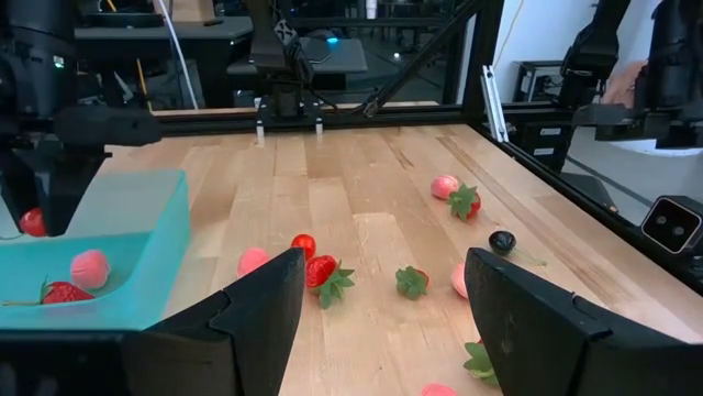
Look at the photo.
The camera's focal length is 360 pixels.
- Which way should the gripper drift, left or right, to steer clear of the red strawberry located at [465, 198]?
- left
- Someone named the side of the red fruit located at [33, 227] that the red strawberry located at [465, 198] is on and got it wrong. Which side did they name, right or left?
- left
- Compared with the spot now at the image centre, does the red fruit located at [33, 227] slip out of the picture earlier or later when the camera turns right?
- earlier
